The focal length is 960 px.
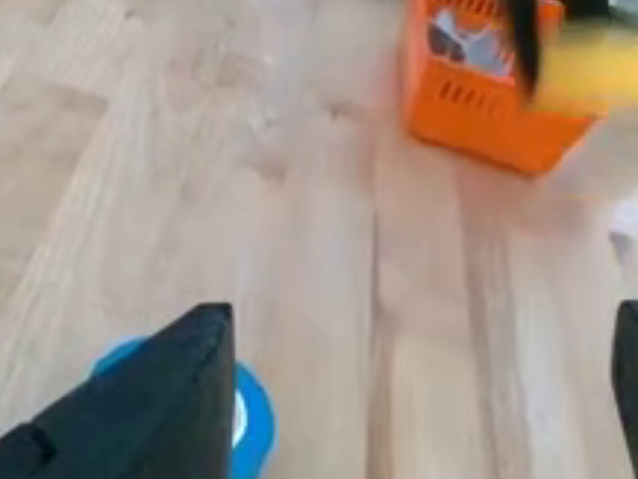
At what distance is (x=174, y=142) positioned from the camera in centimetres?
45.5

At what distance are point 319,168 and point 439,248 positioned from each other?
2.85 inches

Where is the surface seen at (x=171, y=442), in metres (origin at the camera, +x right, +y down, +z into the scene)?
(-0.012, 0.017, 0.080)

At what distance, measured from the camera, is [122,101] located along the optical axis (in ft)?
1.53

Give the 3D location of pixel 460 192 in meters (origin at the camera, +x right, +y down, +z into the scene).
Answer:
(0.075, -0.026, 0.506)

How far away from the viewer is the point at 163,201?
0.42m

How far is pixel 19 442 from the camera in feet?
0.24

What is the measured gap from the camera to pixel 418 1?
558 mm

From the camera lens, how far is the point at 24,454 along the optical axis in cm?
7.1

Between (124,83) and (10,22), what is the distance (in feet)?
0.23

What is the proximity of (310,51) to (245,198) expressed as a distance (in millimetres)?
163

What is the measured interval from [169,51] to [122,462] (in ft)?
1.53

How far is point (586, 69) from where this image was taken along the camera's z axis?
34.8 cm

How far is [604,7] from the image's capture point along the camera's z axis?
0.36 metres

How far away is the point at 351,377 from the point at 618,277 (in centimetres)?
19.0

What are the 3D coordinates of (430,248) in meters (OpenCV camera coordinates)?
(0.054, 0.004, 0.460)

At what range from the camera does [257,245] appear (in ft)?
1.37
